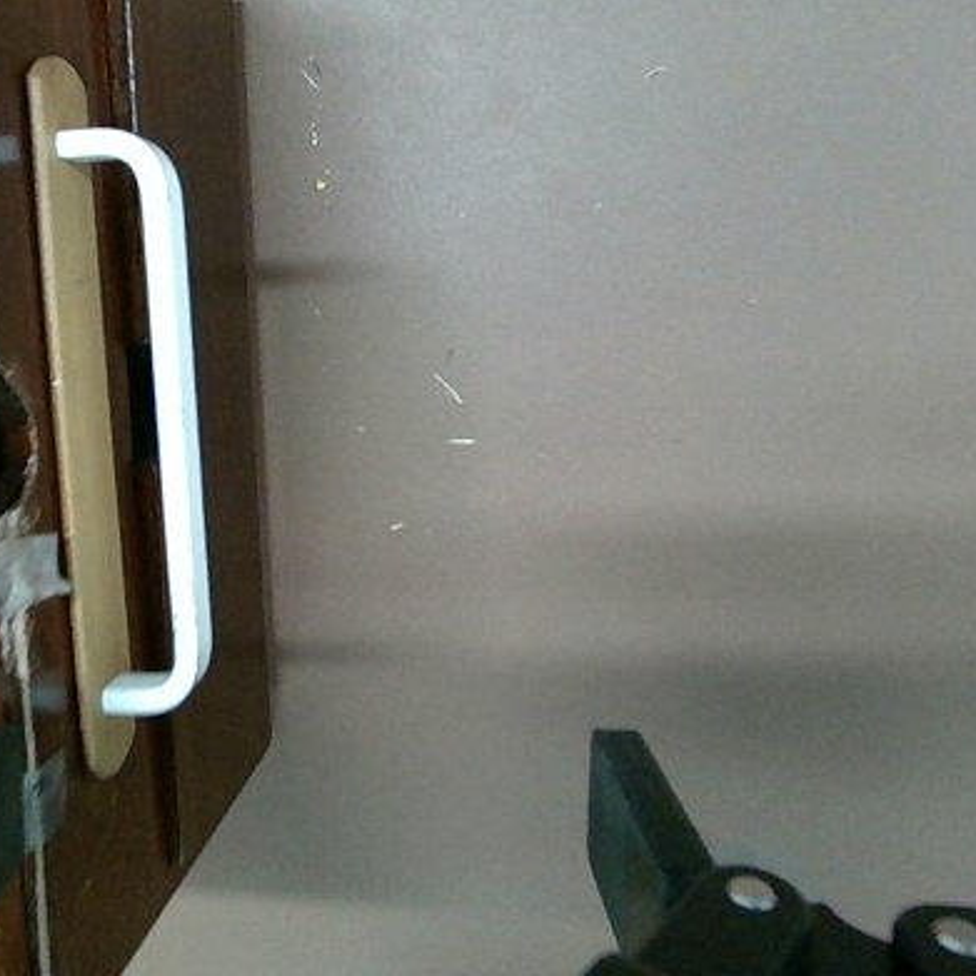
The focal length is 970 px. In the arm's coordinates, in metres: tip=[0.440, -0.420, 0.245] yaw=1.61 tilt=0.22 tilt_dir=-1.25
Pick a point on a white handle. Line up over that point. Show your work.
White handle: pixel (138, 695)
Going straight down, the gripper lands at: (469, 447)
Gap right in the picture ≈ -0.073 m
Gap up in the picture ≈ -0.036 m
Picture right, in the arm's axes = (cos(yaw), sin(yaw)) = (cos(1.61), sin(1.61)) = (-0.039, 0.999)
Picture up, in the arm's axes = (-sin(yaw), cos(yaw)) = (-0.999, -0.039)
Move = gap right × picture right + gap up × picture up = -0.073 × (-0.039, 0.999) + (-0.036) × (-0.999, -0.039) = (0.039, -0.072) m
Target = tip + move = (0.440, -0.420) + (0.039, -0.072) = (0.479, -0.492) m
Distance to move = √(0.039² + (-0.072)²) = 0.082 m
Already lined up (within 0.02 m)? 0.082 ≥ 0.02, so no
